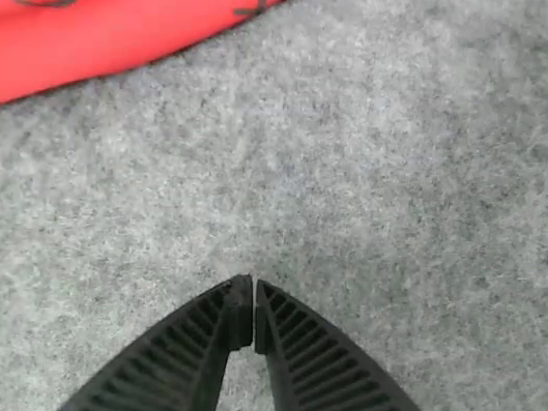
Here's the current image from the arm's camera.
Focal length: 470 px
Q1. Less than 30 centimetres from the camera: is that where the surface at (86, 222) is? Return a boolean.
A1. true

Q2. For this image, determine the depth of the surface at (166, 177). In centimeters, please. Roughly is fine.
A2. 18

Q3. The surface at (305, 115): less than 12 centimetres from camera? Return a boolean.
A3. false

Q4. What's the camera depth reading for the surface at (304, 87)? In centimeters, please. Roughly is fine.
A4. 18

